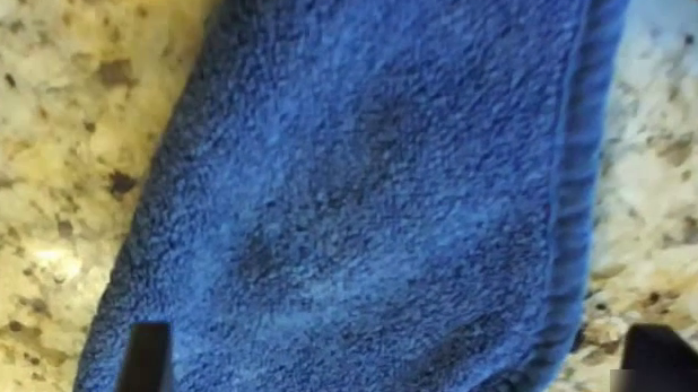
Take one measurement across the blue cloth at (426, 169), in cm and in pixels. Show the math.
Real size ≈ 12.3 cm
Edge pixels: (167, 127), (591, 196)
Apparent size = sqrt((591 - 167)^2 + (196 - 127)^2) = 430 px
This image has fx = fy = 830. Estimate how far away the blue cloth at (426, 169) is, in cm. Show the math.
Depth = focal length * real size / apparent size = 830 * 12.3 / 430 = 23.7 cm
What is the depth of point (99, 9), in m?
0.237
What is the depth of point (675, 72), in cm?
22.2
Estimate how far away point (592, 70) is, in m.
0.218
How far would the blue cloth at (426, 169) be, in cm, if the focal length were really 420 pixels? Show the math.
Depth = focal length * real size / apparent size = 420 * 12.3 / 430 = 12.0 cm
